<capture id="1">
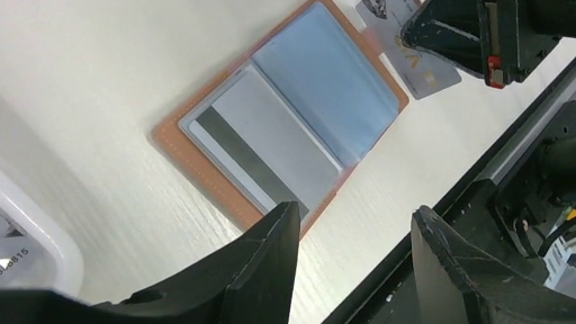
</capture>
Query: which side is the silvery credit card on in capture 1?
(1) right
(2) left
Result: (1)
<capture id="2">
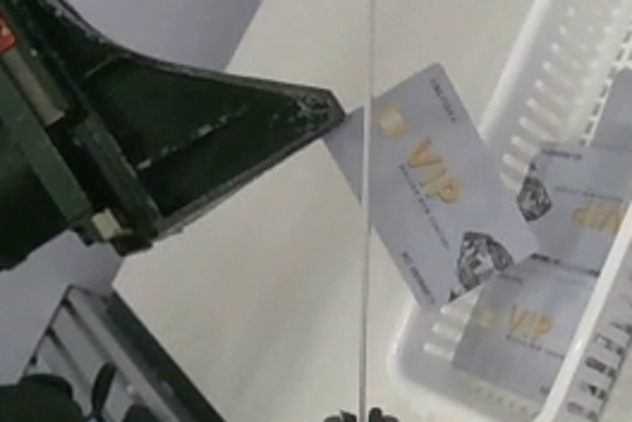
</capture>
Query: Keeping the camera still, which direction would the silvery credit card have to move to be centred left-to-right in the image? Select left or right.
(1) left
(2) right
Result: (1)
